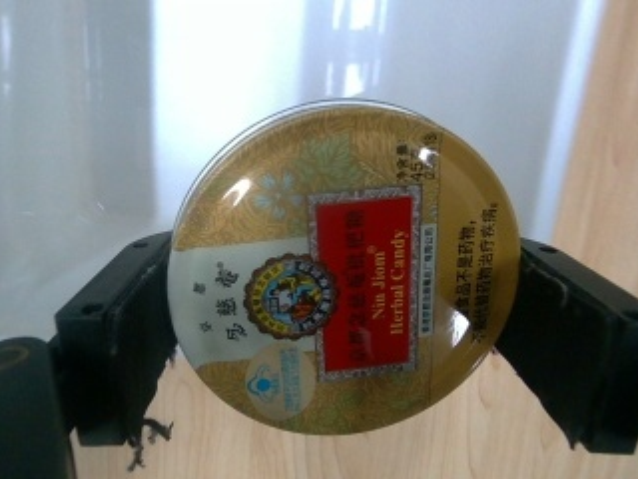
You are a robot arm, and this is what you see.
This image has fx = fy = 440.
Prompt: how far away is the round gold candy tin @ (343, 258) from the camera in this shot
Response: 3.1 inches

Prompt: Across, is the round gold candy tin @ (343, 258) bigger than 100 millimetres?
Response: No

